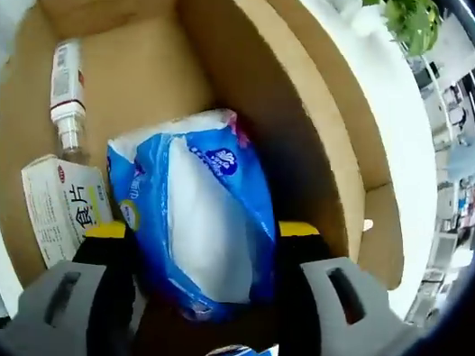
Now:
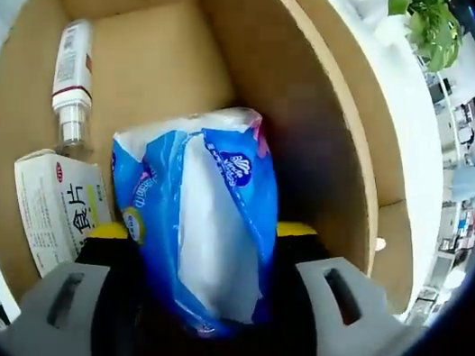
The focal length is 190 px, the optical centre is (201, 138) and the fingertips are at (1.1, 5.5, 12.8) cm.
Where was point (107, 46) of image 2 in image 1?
[96, 61]
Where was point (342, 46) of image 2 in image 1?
[317, 44]
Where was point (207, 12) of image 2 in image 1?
[185, 24]
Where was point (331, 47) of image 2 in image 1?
[307, 46]
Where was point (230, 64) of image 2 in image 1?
[208, 69]
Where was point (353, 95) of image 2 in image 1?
[330, 90]
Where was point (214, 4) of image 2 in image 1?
[190, 17]
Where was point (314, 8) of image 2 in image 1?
[287, 9]
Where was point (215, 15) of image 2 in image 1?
[192, 27]
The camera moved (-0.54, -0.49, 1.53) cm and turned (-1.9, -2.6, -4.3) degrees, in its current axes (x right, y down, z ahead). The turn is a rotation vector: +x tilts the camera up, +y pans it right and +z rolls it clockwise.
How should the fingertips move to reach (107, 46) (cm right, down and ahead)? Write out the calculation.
Same point in image 1: (96, 61)
Lens distortion: too large to triangulate
Estimated depth ≈ 14.7 cm
Right of the camera ≈ -8.8 cm
Down from the camera ≈ -8.6 cm
Offset = (right, down, depth) − fingertips = (-8.8, -8.6, 14.7) − (1.1, 5.5, 12.8) = (-9.9, -14.1, 1.9) cm
Between the fingers? no
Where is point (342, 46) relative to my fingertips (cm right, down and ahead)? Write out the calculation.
Same point in image 1: (317, 44)
Lens distortion: too large to triangulate
Estimated depth ≈ 15.4 cm
Right of the camera ≈ 16.0 cm
Down from the camera ≈ -10.5 cm
Offset = (right, down, depth) − fingertips = (16.0, -10.5, 15.4) − (1.1, 5.5, 12.8) = (14.9, -16.0, 2.6) cm
Between the fingers? no
